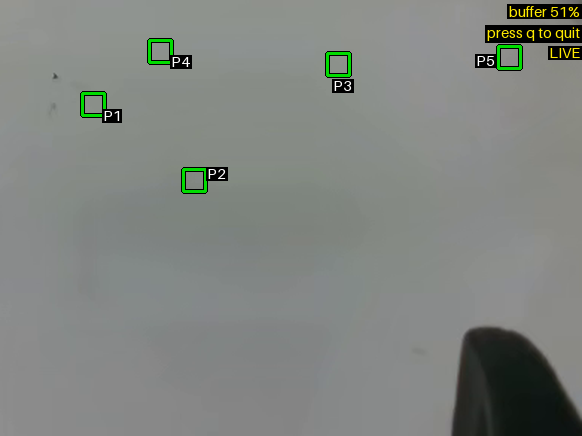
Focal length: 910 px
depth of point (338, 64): 0.547 m.
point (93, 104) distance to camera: 0.531 m.
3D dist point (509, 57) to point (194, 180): 0.203 m.
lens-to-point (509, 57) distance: 0.552 m.
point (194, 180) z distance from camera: 0.514 m.
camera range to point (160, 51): 0.547 m.
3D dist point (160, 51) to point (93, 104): 0.054 m.
